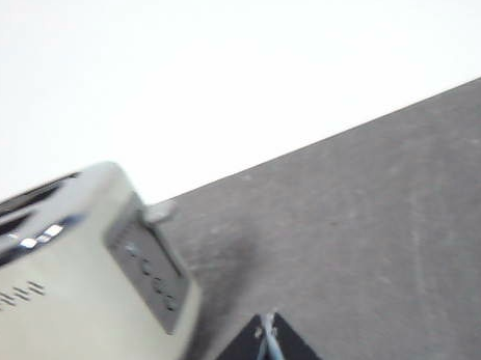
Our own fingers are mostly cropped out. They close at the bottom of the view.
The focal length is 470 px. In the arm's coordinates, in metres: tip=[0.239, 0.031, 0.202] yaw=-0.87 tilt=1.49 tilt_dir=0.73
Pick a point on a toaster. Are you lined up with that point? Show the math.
Toaster: pixel (63, 300)
Spot straight below the gripper: below the image
Offset right in the image ≈ -0.182 m
Offset up in the image ≈ 0.193 m
Image right, in the arm's axes = (cos(yaw), sin(yaw)) = (cos(-0.87), sin(-0.87)) = (0.645, -0.764)
Image up, in the arm's axes = (-sin(yaw), cos(yaw)) = (0.764, 0.645)
Move = offset right × image right + offset up × image up = -0.182 × (0.645, -0.764) + 0.193 × (0.764, 0.645) = (0.030, 0.264) m
New position = tip + move = (0.239, 0.031) + (0.030, 0.264) = (0.269, 0.295) m
Distance to move = √(0.030² + 0.264²) = 0.266 m
Lined up (within 0.02 m)? 0.266 ≥ 0.02, so no
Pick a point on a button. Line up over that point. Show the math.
Button: pixel (147, 268)
Spot straight below the gripper: below the image
Offset right in the image ≈ -0.139 m
Offset up in the image ≈ 0.247 m
Image right, in the arm's axes = (cos(yaw), sin(yaw)) = (cos(-0.87), sin(-0.87)) = (0.645, -0.764)
Image up, in the arm's axes = (-sin(yaw), cos(yaw)) = (0.764, 0.645)
Move = offset right × image right + offset up × image up = -0.139 × (0.645, -0.764) + 0.247 × (0.764, 0.645) = (0.099, 0.266) m
New position = tip + move = (0.239, 0.031) + (0.099, 0.266) = (0.338, 0.297) m
Distance to move = √(0.099² + 0.266²) = 0.284 m
Lined up before the move (within 0.02 m)? 0.284 ≥ 0.02, so no
